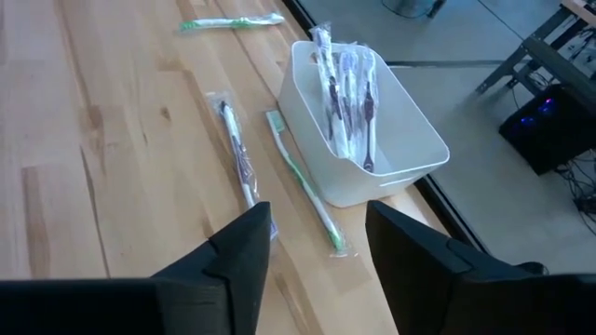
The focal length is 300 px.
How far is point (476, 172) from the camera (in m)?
2.031
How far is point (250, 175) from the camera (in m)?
0.322
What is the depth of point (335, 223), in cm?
32.9
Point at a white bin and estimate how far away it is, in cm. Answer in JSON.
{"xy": [413, 152], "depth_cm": 37.6}
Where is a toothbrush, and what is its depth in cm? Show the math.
Location: (274, 116)
Edge pixels: (269, 112), (344, 256)
Apparent size = sqrt((344 - 269)**2 + (256 - 112)**2) = 162 px
Real size ~ 19.0 cm
Distance from the camera = focal length * real size / apparent size = 300 * 19.0 / 162 = 35.2 cm
